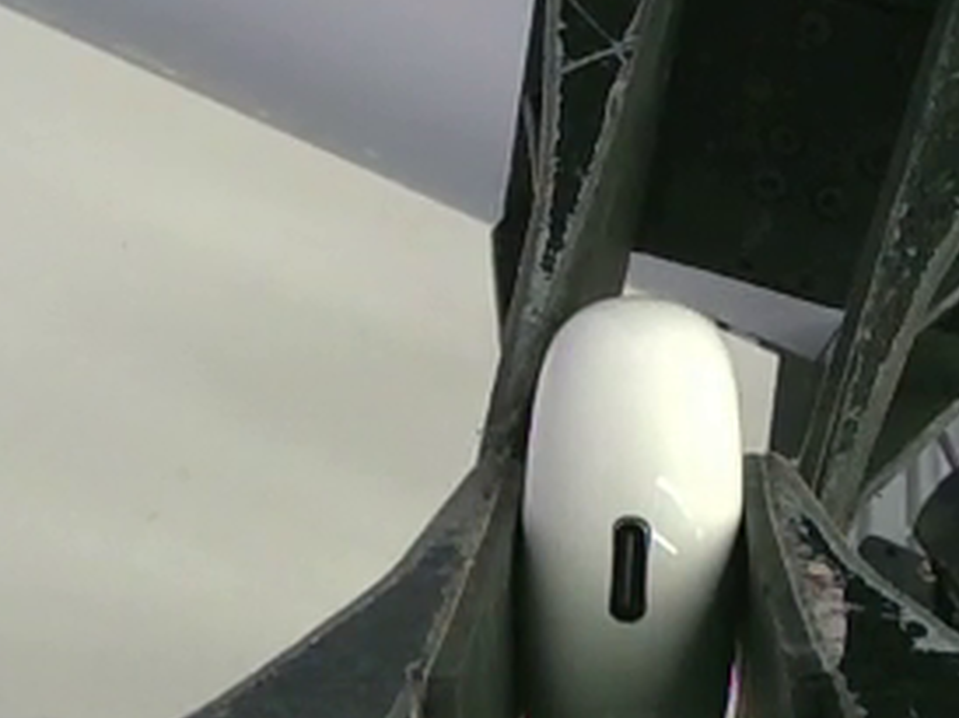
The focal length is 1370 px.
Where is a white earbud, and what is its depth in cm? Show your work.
Position in the image: (635, 492)
Edges: (522, 540), (735, 548)
Size in the image = sqrt((735 - 522)^2 + (548 - 540)^2) = 213 px
Actual size: about 1.9 cm
Distance from the camera = focal length * actual size / size in the image = 1370 * 1.9 / 213 = 12.2 cm
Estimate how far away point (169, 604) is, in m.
0.513
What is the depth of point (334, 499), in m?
0.588
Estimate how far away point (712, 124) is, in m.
0.211
